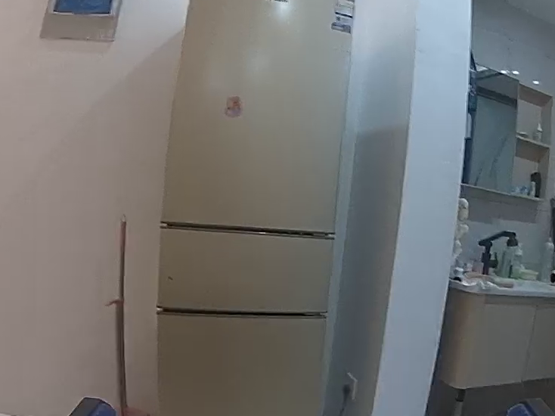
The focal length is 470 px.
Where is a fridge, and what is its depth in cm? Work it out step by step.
Position in the image: (261, 91)
Edges: (163, 197), (335, 211)
Apparent size = √((335 − 163)² + (211 − 197)²) = 173 px
Actual size ≈ 50.8 cm
Depth = focal length × actual size ÷ apparent size = 470 × 50.8 ÷ 173 = 138.0 cm
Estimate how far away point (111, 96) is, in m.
1.581
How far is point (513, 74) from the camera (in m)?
2.137
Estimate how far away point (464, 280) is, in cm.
172.6
